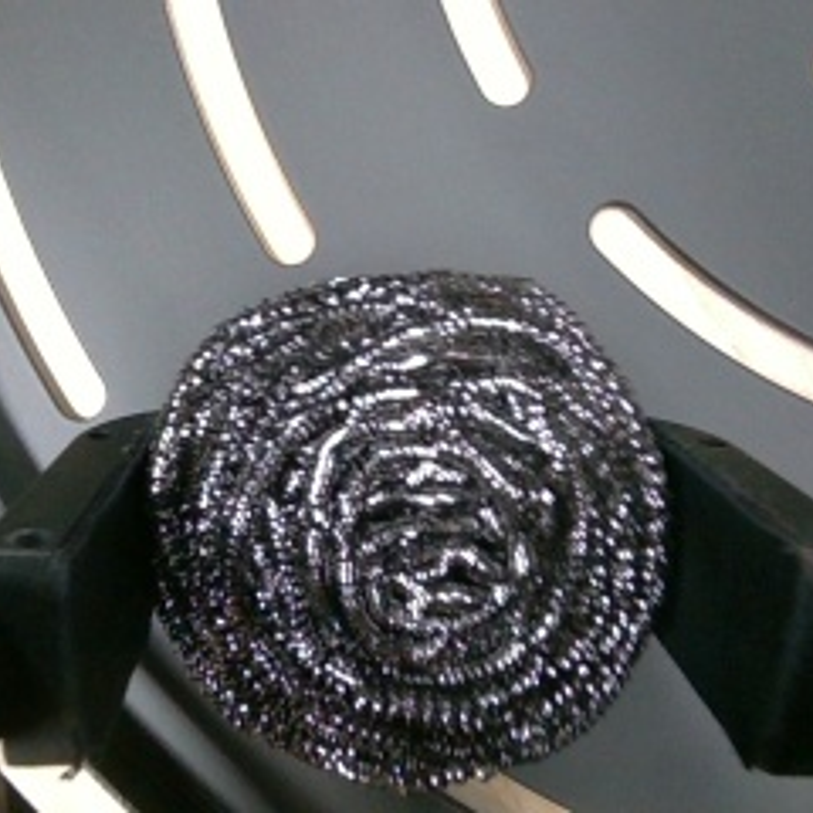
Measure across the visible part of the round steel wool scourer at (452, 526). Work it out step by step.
Actual span ≈ 4.9 cm
Edges: (162, 550), (665, 510)
Apparent span = √((665 - 162)² + (550 - 510)²) = 505 px
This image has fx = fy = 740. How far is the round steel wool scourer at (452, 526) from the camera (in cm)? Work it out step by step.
Distance from the camera = focal length · actual span / apparent span = 740 · 4.9 / 505 = 7.2 cm
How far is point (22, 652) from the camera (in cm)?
6.3
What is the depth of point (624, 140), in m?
0.11
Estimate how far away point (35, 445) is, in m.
0.12
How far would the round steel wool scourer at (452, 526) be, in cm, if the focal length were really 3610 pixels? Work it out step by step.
Distance from the camera = focal length · actual span / apparent span = 3610 · 4.9 / 505 = 35.0 cm
